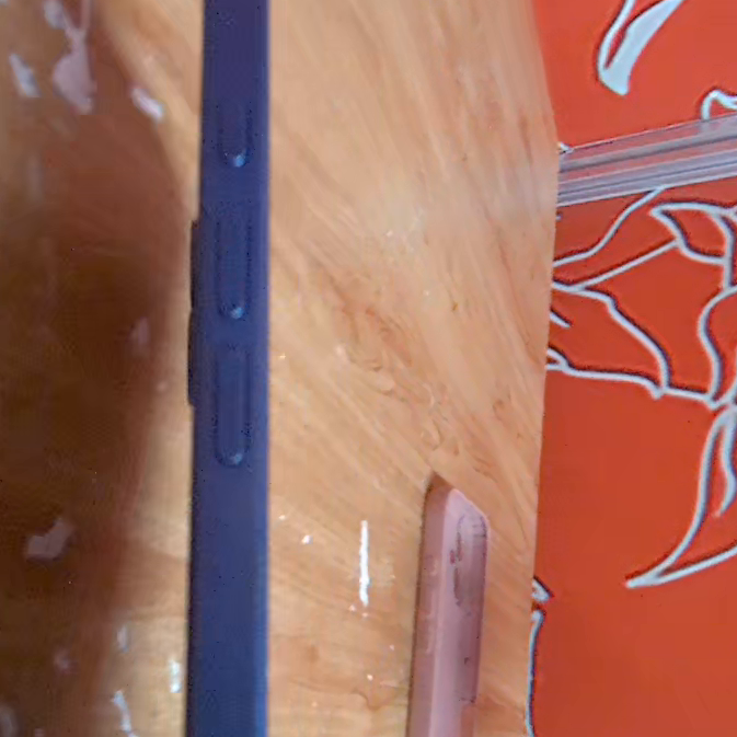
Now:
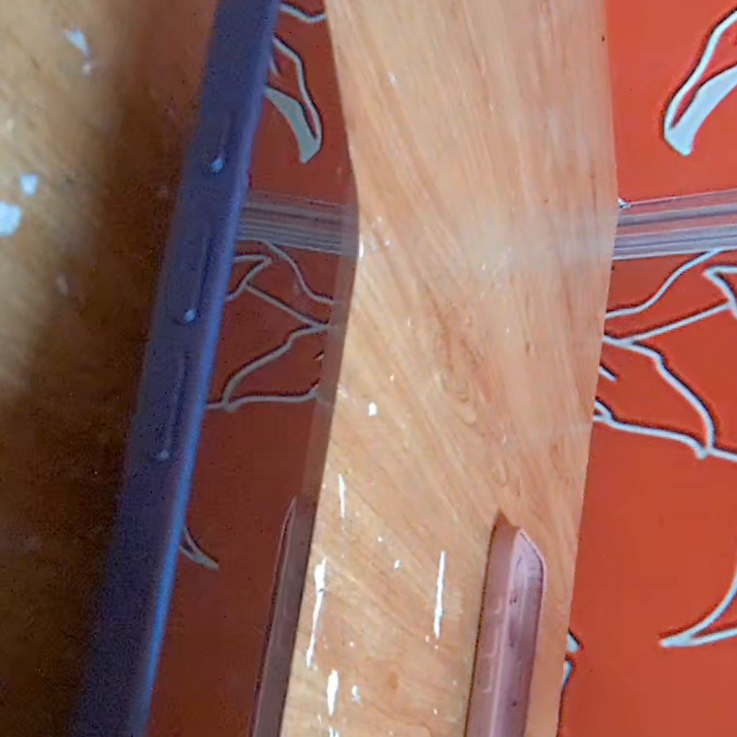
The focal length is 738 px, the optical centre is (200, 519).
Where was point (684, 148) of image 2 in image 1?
[621, 88]
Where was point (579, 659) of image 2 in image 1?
[549, 607]
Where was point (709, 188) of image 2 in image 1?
[648, 126]
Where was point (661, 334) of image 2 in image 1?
[612, 277]
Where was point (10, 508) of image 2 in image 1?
out of view
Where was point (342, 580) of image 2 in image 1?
hidden
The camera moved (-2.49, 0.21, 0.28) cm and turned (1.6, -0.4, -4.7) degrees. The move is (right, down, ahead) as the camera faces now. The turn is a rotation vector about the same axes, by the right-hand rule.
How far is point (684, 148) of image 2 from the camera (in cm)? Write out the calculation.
Match in image 1: (621, 88)
Lens distortion: small, but non-square pixels can throw off triangulation
Estimated depth ~ 61.2 cm
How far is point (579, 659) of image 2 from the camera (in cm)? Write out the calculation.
Match in image 1: (549, 607)
Lens distortion: small, but non-square pixels can throw off triangulation
Estimated depth ~ 63.2 cm
